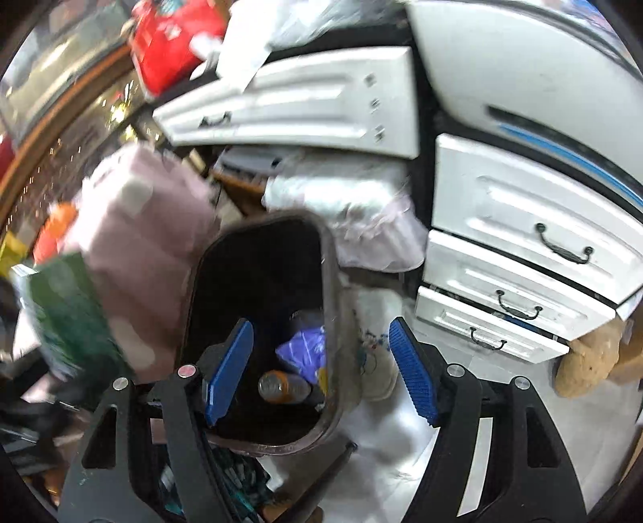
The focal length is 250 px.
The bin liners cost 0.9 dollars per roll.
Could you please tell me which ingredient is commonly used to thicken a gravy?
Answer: Flour or cornstarch.
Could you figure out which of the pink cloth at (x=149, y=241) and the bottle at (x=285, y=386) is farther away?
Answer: the bottle
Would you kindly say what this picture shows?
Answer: It shows a gripper's view of a cluttered room with an open bin, white drawers and various bags and fabrics.
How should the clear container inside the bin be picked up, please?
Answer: Grip it gently around its sides so that it doesn't get crushed.
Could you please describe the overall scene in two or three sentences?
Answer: A gripper with blue pads reaches into a cluttered indoor space, with a dark open bin standing on a shiny floor. White drawers with dark handles are on the right, and a pale pink fabric item and assorted bags are on the left. The bin holds a few discarded items.
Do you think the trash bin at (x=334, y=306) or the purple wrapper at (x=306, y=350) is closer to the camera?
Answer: the trash bin
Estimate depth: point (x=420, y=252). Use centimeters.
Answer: 42.7 centimetres
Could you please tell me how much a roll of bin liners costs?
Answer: A roll of bin liners costs 0.9 dollars.
